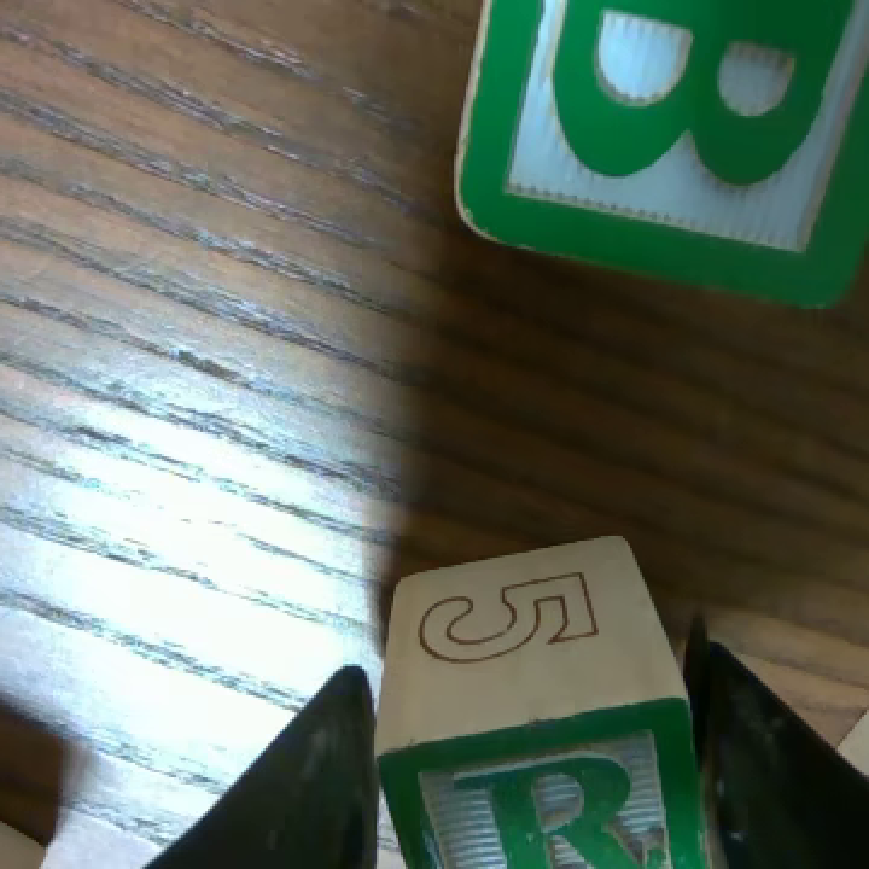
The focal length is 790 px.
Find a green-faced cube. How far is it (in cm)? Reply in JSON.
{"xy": [534, 725], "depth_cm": 7.4}
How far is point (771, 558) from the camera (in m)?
0.102
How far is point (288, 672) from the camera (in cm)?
10.4
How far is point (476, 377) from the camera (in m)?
0.090
